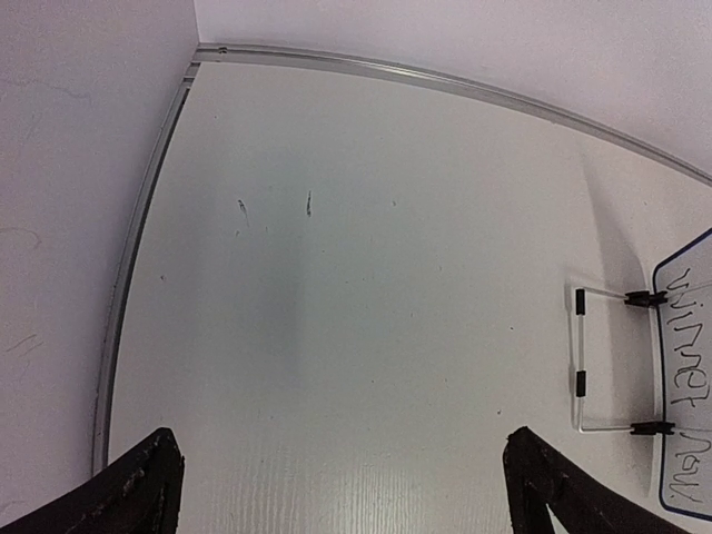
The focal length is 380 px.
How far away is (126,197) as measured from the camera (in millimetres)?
316

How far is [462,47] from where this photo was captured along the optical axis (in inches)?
16.77

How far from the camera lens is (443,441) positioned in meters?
0.29

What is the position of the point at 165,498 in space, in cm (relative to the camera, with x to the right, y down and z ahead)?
(-4.9, 6.4, 8.0)

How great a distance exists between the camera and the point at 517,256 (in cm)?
36.9

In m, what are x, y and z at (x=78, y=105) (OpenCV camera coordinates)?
(-0.192, -0.111, 0.209)

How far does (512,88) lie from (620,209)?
0.23m

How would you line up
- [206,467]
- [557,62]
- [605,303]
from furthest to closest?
1. [557,62]
2. [605,303]
3. [206,467]

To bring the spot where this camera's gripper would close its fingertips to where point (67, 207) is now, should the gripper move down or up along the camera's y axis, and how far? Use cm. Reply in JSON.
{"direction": "up", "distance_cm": 9.0}

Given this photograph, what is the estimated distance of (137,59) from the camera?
279 millimetres

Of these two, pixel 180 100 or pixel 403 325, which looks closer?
pixel 403 325

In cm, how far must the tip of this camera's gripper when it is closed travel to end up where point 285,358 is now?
21.6

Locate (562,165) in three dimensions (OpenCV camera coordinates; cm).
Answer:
(28.3, -12.4, 43.1)

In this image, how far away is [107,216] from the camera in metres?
0.28

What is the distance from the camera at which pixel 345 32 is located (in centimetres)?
42.2

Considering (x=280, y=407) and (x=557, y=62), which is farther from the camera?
(x=557, y=62)

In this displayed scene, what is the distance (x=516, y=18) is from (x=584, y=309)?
356 millimetres

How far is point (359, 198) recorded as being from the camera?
0.36 meters

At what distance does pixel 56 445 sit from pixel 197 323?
0.522 ft

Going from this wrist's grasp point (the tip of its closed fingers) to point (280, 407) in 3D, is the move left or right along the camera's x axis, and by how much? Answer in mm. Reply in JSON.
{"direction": "left", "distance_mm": 53}

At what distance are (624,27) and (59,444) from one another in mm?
742

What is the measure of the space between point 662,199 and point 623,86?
19.0 centimetres

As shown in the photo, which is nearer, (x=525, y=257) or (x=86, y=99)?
(x=86, y=99)

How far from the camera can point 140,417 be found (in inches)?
10.40

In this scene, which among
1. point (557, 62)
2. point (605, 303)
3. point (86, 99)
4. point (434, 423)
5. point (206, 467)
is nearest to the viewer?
point (86, 99)

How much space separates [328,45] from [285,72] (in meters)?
0.08

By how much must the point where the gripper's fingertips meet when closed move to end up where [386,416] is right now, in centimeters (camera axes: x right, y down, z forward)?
(3.3, 7.8, 20.3)
